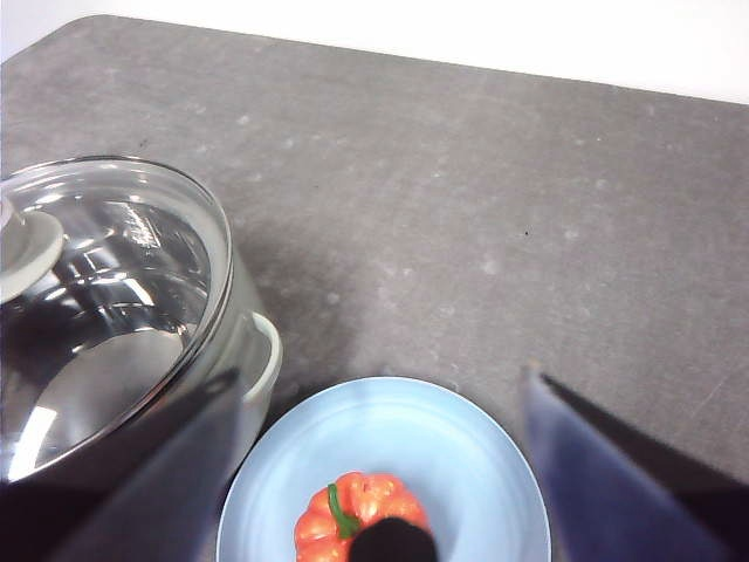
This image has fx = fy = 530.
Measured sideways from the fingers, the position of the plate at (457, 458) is 5.1cm right.
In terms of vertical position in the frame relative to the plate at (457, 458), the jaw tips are further up.
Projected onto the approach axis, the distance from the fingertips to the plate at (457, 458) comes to 17.9cm.
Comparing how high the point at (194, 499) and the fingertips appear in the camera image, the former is lower.
